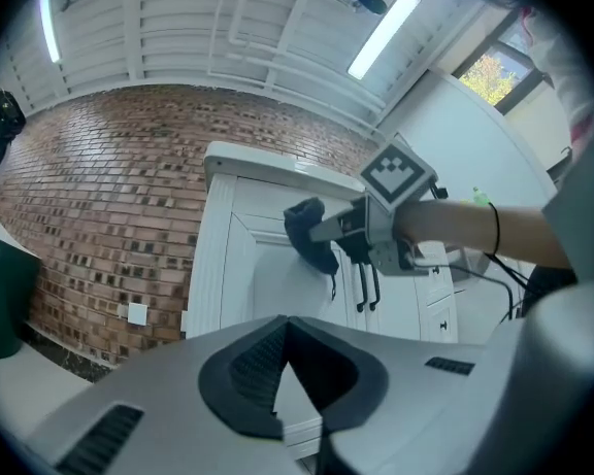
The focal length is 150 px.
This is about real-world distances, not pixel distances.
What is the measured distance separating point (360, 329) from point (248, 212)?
0.360 meters

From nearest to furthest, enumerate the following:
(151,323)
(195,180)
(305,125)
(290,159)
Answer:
(290,159) < (151,323) < (195,180) < (305,125)

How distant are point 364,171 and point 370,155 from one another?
7.270ft

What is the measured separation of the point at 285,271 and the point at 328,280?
101 mm

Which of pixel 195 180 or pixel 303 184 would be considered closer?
pixel 303 184

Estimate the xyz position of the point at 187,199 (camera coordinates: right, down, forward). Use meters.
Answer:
(-0.602, -0.213, 0.729)

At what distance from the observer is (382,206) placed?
5.70 inches

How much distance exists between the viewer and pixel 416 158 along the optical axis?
0.386 feet

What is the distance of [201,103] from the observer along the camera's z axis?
1055 millimetres

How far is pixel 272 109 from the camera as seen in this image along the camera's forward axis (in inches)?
55.86

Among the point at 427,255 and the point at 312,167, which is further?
the point at 427,255

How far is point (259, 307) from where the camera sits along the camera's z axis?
0.256 meters

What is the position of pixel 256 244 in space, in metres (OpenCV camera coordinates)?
(-0.078, 0.014, 0.293)

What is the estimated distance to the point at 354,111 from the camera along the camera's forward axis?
1936mm

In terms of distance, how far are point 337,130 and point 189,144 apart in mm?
1764

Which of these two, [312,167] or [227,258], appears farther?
[312,167]

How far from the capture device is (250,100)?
134.7 cm

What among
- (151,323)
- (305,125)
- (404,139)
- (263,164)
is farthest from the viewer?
(404,139)

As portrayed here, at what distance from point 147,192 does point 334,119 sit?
232.6cm

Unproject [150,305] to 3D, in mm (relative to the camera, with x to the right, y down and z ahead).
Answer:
(-643, 305, 487)

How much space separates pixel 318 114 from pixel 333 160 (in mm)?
947

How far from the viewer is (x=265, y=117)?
129.7 cm

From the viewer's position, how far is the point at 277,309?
0.267m
